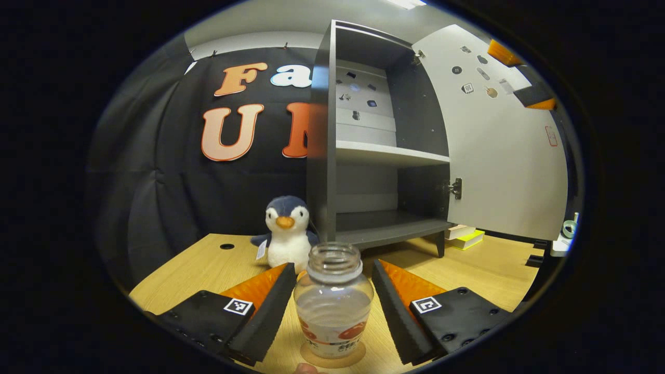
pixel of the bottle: (333,306)
